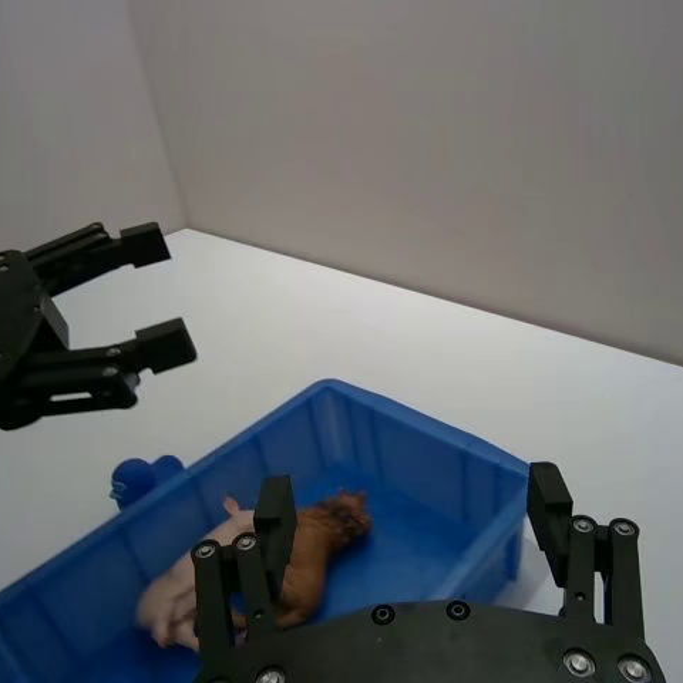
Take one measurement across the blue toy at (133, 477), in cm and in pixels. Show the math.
Physical size ≈ 4.7 cm
Endpoints: (110, 493), (168, 455)
Size in pixels = sqrt((168 - 110)^2 + (493 - 455)^2) = 69 px
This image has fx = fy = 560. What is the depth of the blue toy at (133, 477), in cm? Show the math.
Distance = focal length * physical size / size in pixels = 560 * 4.7 / 69 = 38.1 cm
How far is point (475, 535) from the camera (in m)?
0.358
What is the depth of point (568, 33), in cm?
44.1
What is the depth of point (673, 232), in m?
0.458
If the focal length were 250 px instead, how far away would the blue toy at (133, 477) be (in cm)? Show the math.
Distance = focal length * physical size / size in pixels = 250 * 4.7 / 69 = 17.0 cm
